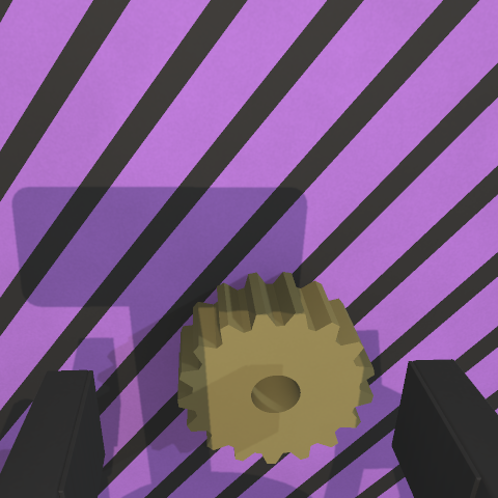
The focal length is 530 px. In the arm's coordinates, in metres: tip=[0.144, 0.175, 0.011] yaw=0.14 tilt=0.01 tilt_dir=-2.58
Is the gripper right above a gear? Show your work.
Gear: pixel (268, 349)
Going straight down, the gripper lands at: (240, 341)
Offset right in the picture ≈ 0.007 m
Offset up in the picture ≈ -0.003 m
Picture right, in the arm's axes = (cos(yaw), sin(yaw)) = (cos(0.14), sin(0.14)) = (0.990, 0.140)
Picture up, in the arm's axes = (-sin(yaw), cos(yaw)) = (-0.140, 0.990)
Move = offset right · picture right + offset up · picture up = 0.007 · (0.990, 0.140) + (-0.003) · (-0.140, 0.990) = (0.007, -0.002) m
New position = tip + move = (0.144, 0.175) + (0.007, -0.002) = (0.151, 0.173) m
Distance to move = √(0.007² + (-0.002)²) = 0.007 m
Lined up (within 0.02 m)? 0.007 < 0.02, so yes
